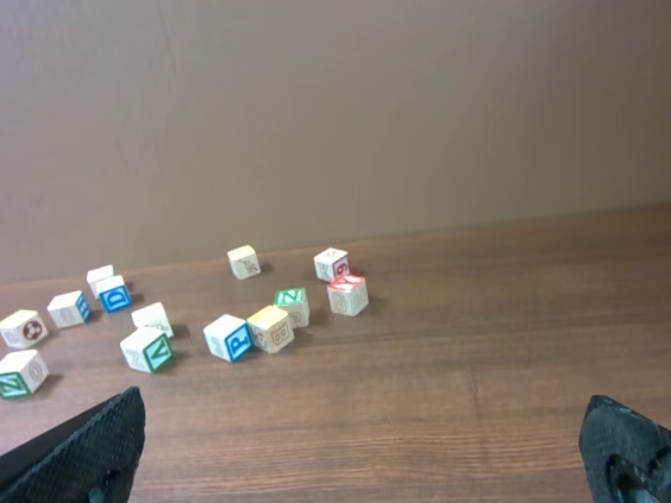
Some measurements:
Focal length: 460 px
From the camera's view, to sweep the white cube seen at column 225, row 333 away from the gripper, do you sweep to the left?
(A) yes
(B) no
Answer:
A
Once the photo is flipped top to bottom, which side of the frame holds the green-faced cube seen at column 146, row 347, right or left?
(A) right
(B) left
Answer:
B
